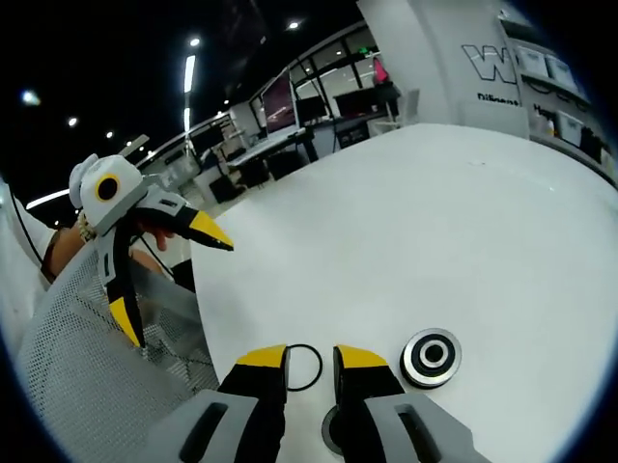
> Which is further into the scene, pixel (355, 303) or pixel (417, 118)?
pixel (417, 118)
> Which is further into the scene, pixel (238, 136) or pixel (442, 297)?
pixel (238, 136)
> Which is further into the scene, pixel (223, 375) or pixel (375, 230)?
pixel (375, 230)
